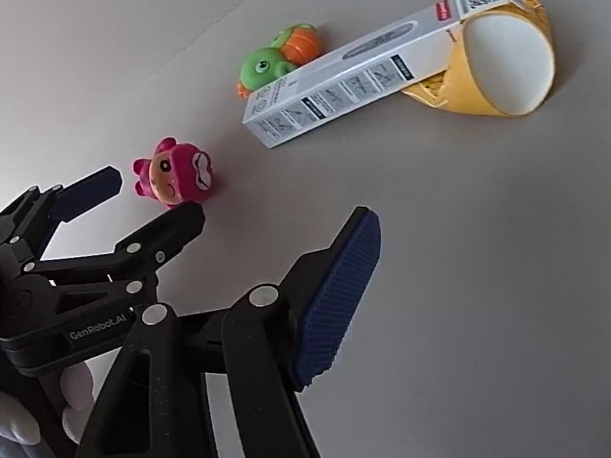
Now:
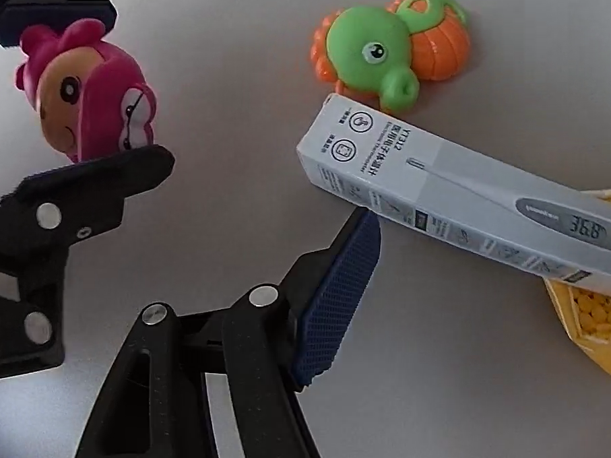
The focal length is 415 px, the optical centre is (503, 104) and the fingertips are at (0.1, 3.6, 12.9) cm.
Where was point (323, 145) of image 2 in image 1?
[252, 112]
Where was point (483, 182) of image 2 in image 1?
[325, 63]
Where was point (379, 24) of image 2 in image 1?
[260, 54]
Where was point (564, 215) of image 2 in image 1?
[369, 42]
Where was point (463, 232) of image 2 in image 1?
[330, 92]
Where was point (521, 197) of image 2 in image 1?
[344, 52]
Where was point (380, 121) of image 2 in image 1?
[273, 84]
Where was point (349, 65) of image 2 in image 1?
[252, 80]
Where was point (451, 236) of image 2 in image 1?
[332, 105]
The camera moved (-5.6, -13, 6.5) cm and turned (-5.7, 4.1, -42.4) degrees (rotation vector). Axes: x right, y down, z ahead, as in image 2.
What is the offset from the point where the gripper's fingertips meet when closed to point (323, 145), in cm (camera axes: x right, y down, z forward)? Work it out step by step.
In image 1: (252, 112)
Lens distortion: too large to triangulate
Depth ≈ 12.5 cm
Right of the camera ≈ -5.8 cm
Down from the camera ≈ 1.3 cm
Offset = (right, down, depth) - fingertips = (-5.8, 1.3, 12.5) - (0.1, 3.6, 12.9) = (-5.9, -2.3, -0.4) cm
Is that point where the fingertips would close? no
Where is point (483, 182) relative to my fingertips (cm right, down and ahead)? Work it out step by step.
In image 1: (325, 63)
Lens distortion: significant, but it mostly cancels in the depth
Without the rotation = (325, 63) rotated by (5.7, -4.1, 42.4) degrees = (380, -105)
Disparity in y = -105 - 182 = -287 px
Pixels from centre = -105 - 104 = -209 px
Depth = (focal length · move down - pixels from centre · move ahead) / disparity = (415 · (-13) - (-209) · 6.5) / (-287) = (-5395 - (-1358.5)) / (-287) = -4036.5 / (-287) = 14.1 cm
Right of the camera = (x - centre x) · depth / focal length = (483 - 503) · 14.1 / 415 = -0.7 cm
Down from the camera = (y - centre y) · depth / focal length = (182 - 104) · 14.1 / 415 = 2.7 cm
Offset = (right, down, depth) - fingertips = (-0.7, 2.7, 14.1) - (0.1, 3.6, 12.9) = (-0.8, -0.9, 1.2) cm
Is that point where the fingertips would close? maybe
